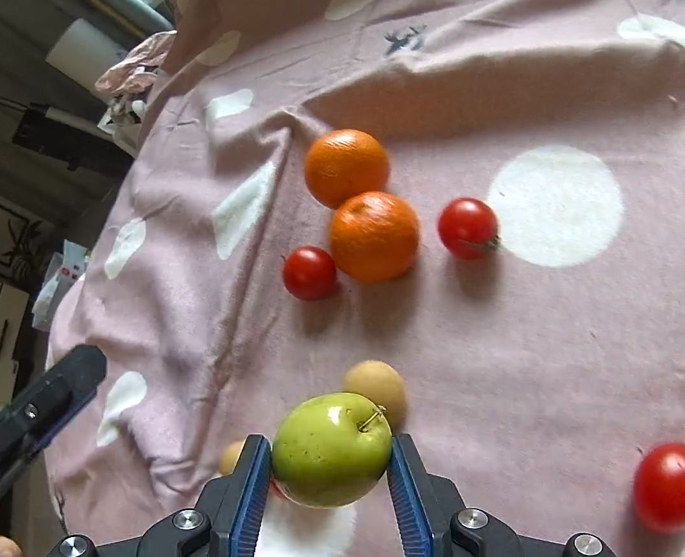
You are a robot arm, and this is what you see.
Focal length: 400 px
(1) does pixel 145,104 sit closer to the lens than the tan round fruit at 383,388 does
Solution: No.
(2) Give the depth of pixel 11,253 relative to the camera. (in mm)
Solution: 1639 millimetres.
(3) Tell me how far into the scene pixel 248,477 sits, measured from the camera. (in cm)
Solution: 9.3 centimetres.
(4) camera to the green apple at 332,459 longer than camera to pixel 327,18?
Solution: No.
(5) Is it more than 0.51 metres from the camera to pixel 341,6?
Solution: No.
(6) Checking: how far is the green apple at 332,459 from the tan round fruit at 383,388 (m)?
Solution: 0.051 metres.
